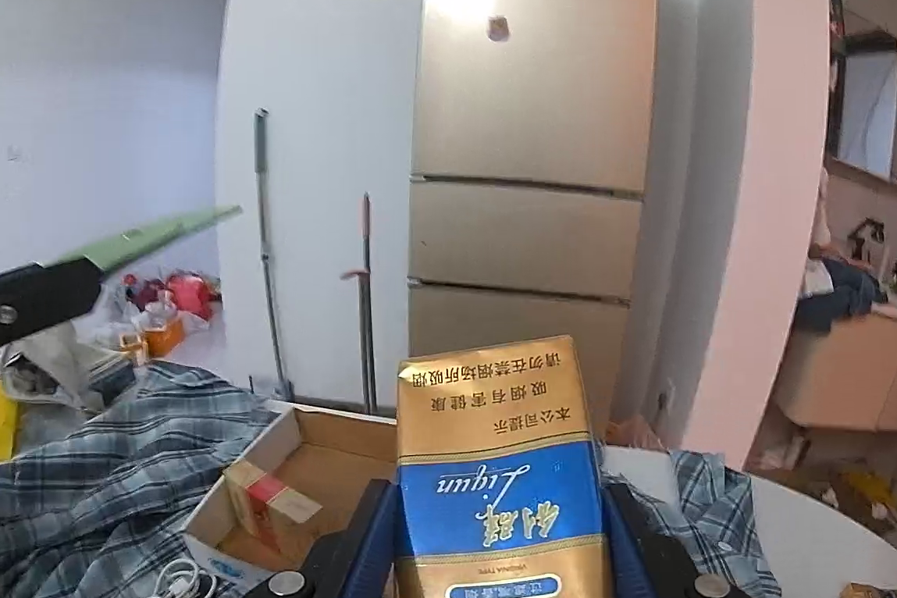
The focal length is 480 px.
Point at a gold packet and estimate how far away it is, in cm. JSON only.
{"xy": [501, 547], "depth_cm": 10.6}
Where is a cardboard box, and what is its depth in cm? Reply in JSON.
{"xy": [319, 452], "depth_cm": 43.5}
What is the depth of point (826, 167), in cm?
126.8
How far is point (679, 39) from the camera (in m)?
1.228
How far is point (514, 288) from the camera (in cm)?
109.4
